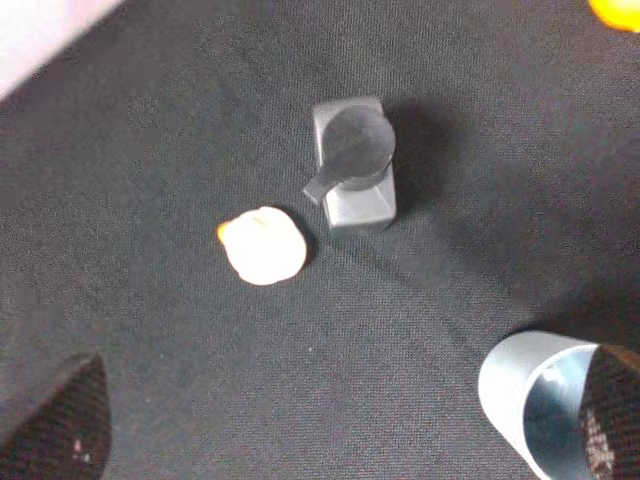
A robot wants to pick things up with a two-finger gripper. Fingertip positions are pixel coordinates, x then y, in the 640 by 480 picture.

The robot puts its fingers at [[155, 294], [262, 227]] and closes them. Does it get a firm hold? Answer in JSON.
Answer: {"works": false, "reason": "finger_hits_object"}

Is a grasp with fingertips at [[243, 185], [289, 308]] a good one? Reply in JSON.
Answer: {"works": true}

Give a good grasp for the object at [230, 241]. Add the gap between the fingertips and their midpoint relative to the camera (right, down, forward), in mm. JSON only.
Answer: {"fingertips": [[251, 299], [284, 193]], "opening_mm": 70, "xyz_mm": [-32, 6, 382]}

